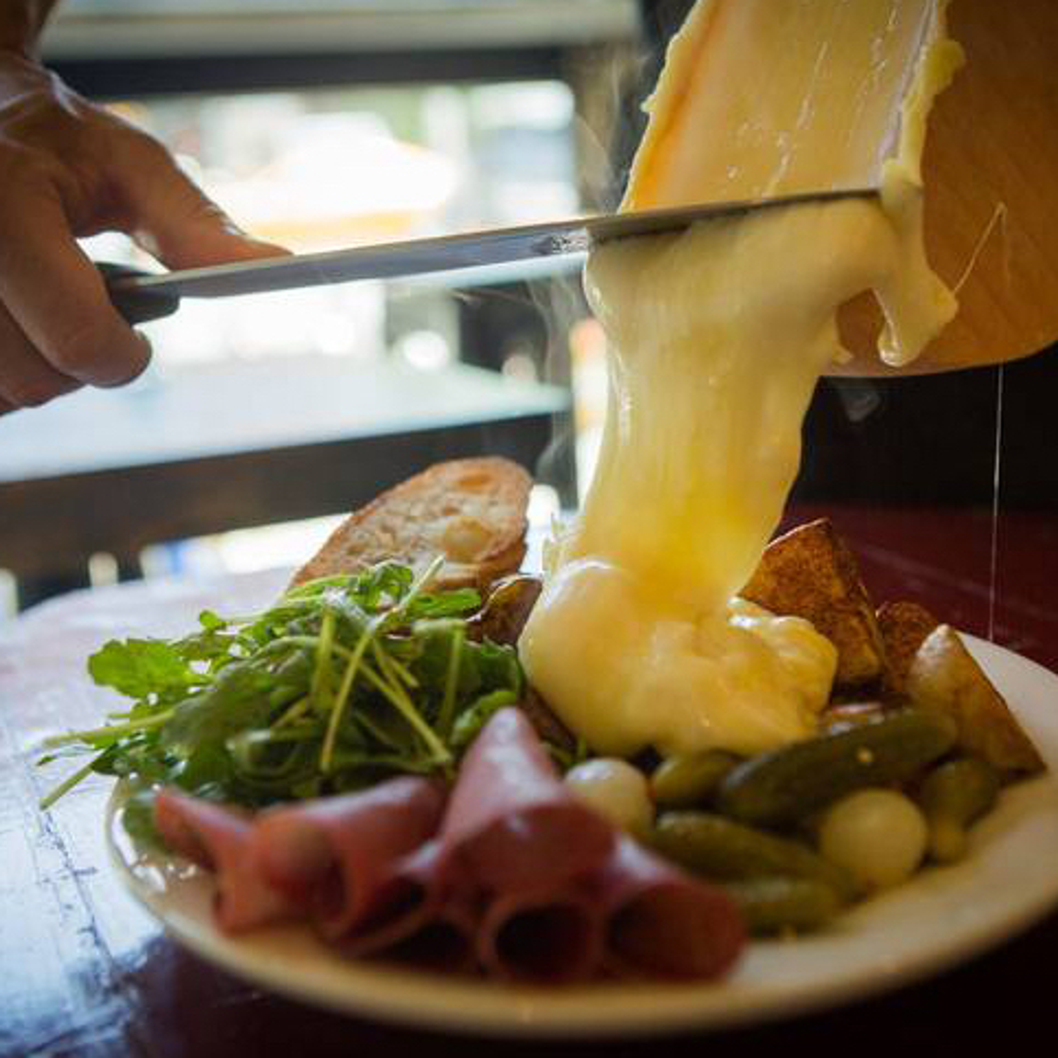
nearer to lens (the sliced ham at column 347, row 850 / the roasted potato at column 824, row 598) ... the sliced ham
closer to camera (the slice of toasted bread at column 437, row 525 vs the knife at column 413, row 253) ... the knife
